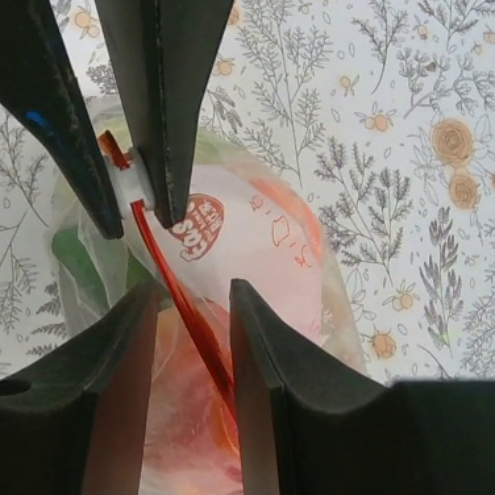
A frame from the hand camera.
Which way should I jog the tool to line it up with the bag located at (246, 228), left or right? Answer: right
